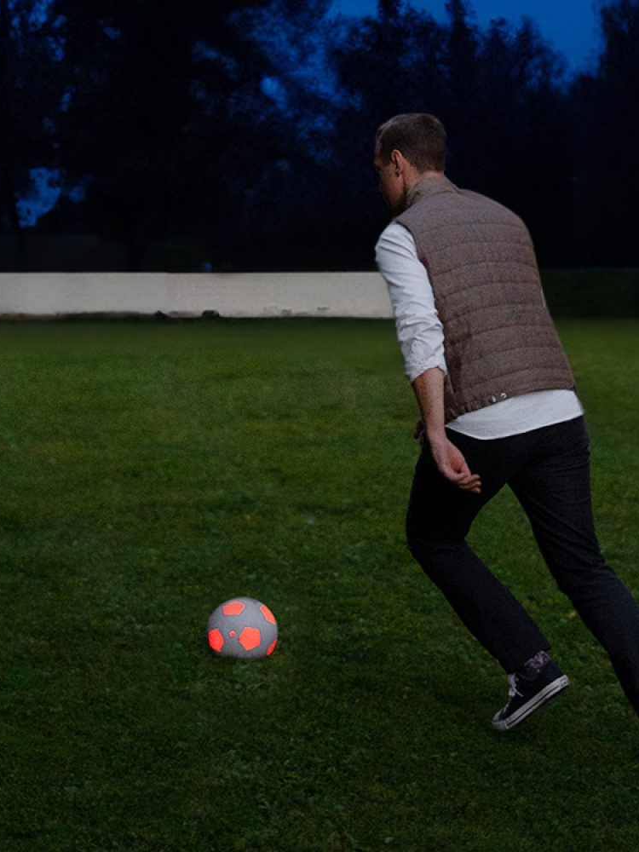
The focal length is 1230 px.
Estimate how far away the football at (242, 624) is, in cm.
513.3
